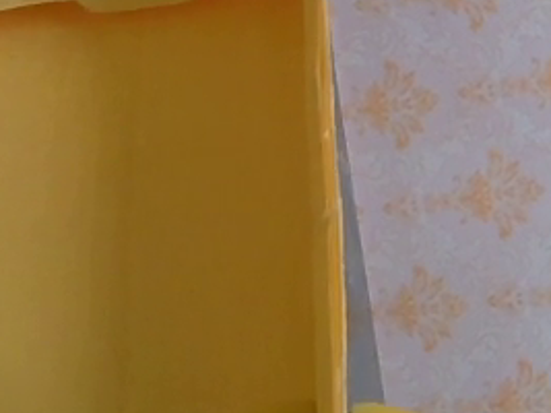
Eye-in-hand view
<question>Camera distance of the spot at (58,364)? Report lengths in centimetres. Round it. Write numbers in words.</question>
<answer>Fourteen centimetres</answer>
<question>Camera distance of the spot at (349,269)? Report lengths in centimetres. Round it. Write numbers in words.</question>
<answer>Fifty-two centimetres</answer>
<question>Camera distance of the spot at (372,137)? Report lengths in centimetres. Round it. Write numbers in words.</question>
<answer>Fifty-six centimetres</answer>
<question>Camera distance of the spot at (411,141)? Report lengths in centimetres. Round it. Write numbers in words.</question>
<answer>Fifty-five centimetres</answer>
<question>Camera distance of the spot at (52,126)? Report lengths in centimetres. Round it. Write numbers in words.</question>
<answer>Fourteen centimetres</answer>
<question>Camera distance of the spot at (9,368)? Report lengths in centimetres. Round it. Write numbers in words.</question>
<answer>Fourteen centimetres</answer>
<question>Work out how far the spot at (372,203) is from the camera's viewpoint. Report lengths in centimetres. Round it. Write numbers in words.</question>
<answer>Fifty-six centimetres</answer>
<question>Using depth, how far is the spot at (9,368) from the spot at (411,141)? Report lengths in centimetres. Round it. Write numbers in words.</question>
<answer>Forty-four centimetres</answer>
